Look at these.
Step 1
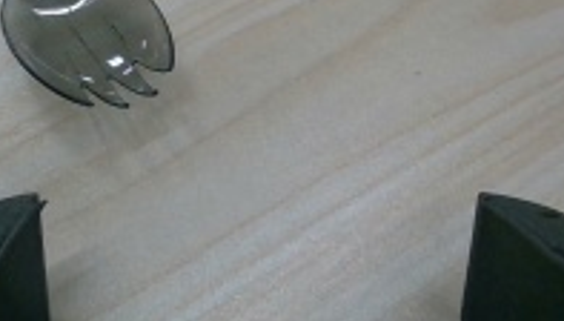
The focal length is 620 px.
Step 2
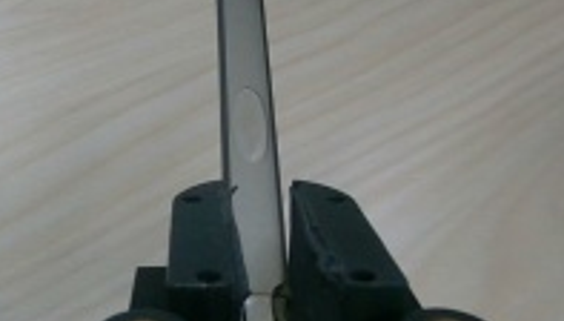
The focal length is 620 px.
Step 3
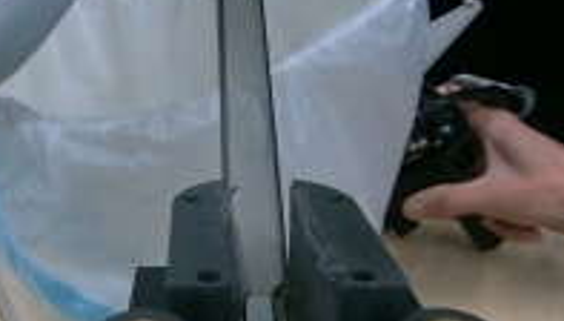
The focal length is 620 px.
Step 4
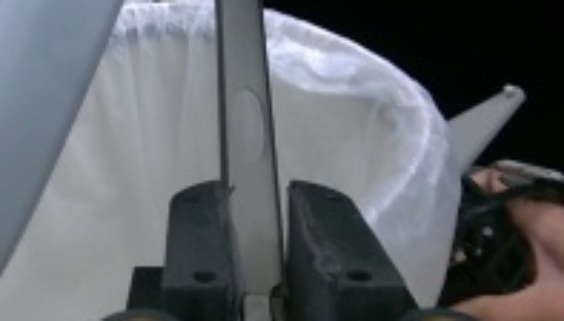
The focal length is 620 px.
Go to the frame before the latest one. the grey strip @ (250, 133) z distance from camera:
13 centimeters
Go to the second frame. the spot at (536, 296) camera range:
19 centimeters
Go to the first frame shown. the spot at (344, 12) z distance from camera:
15 centimeters
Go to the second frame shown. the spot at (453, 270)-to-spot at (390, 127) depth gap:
3 centimeters
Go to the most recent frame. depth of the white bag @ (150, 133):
32 centimeters
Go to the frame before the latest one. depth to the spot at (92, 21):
34 centimeters
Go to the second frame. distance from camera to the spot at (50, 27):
23 centimeters
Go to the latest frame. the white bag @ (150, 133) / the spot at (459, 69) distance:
101 centimeters
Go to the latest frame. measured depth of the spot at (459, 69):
123 centimeters
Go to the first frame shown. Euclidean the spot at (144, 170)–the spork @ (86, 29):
3 centimeters
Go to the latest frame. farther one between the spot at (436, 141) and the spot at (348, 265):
the spot at (436, 141)
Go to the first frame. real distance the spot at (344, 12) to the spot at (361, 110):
3 centimeters
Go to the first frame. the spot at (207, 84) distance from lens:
13 centimeters
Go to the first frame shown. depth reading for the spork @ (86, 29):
13 centimeters
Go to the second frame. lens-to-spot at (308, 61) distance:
24 centimeters
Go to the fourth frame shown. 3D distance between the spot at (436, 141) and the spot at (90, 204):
20 centimeters
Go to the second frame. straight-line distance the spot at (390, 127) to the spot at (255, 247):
13 centimeters
